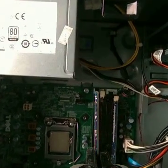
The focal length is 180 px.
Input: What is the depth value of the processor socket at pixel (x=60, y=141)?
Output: Approximately 0.285 metres
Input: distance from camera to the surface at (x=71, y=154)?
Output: Approximately 0.286 metres
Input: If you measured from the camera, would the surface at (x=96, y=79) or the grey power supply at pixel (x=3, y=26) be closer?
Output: The grey power supply at pixel (x=3, y=26)
